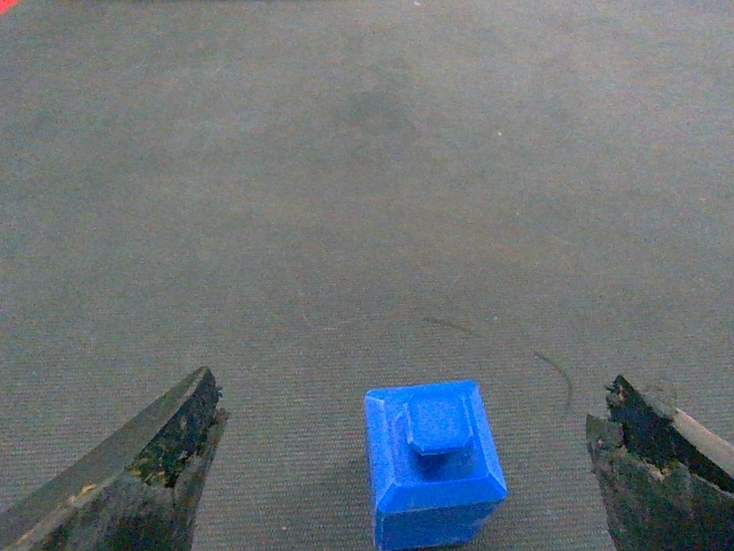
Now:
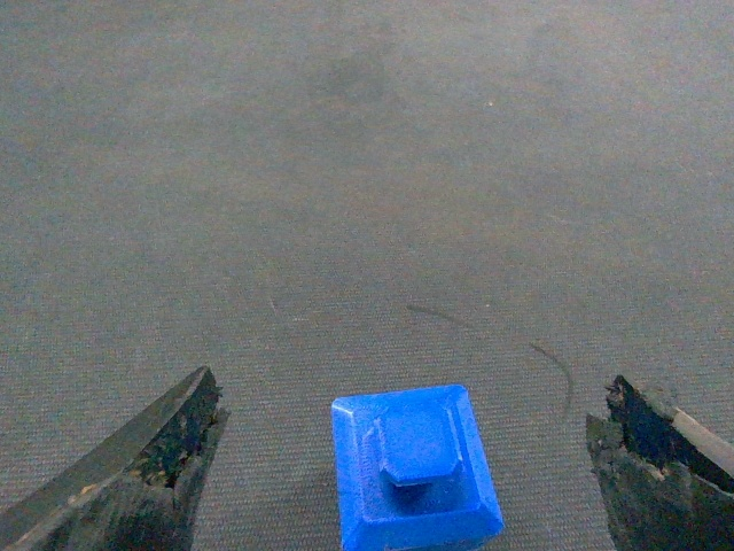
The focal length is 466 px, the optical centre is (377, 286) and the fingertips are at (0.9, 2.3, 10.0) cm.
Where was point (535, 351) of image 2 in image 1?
[538, 359]
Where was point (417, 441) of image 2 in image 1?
[437, 420]
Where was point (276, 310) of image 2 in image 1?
[308, 320]
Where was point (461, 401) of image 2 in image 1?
[473, 392]
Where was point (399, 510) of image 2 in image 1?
[423, 477]
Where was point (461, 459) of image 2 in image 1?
[472, 435]
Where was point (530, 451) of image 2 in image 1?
[534, 446]
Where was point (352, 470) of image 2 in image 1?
[384, 445]
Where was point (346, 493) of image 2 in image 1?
[379, 463]
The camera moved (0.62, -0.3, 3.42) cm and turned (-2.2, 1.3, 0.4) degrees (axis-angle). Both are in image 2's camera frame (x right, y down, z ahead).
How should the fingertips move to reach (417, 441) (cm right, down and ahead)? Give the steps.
Same point in image 1: (437, 420)
Lens distortion: small
With the camera's turn undone = (437, 420) rotated by (2.2, -1.3, -0.4) degrees = (427, 400)
Disparity in y = 400 − 441 = -41 px
Pixels from centre = 400 − 286 = 114 px
Depth = (focal length × move down − pixels from centre × move ahead) / disparity = (466 × (-0.3) − 114 × 3.42) / (-41) = (-139.8 − 389.88) / (-41) = -529.68 / (-41) = 12.9 cm
Right of the camera = (x − centre x) × depth / focal length = (417 − 377) × 12.9 / 466 = 1.1 cm
Down from the camera = (y − centre y) × depth / focal length = (441 − 286) × 12.9 / 466 = 4.3 cm
From the fingertips = (right, down, depth) − fingertips = (1.1, 4.3, 12.9) − (0.9, 2.3, 10.0) = (0.2, 2.0, 2.9) cm
Is that point where the fingertips would close? no
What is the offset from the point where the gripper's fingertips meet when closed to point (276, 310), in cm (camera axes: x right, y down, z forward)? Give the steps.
Same point in image 1: (308, 320)
Lens distortion: small
With the camera's turn undone = (308, 320) rotated by (2.2, -1.3, -0.4) degrees = (297, 303)
Disparity in x = 297 − 276 = 21 px
Pixels from centre = 297 − 377 = -80 px
Depth = (focal length × move right − pixels from centre × move ahead) / disparity = (466 × 0.62 − (-80) × 3.42) / 21 = (288.92 − (-273.6)) / 21 = 562.52 / 21 = 26.8 cm
Right of the camera = (x − centre x) × depth / focal length = (276 − 377) × 26.8 / 466 = -5.8 cm
Down from the camera = (y − centre y) × depth / focal length = (310 − 286) × 26.8 / 466 = 1.4 cm
From the fingertips = (right, down, depth) − fingertips = (-5.8, 1.4, 26.8) − (0.9, 2.3, 10.0) = (-6.7, -0.9, 16.8) cm
Is that point where the fingertips would close? no
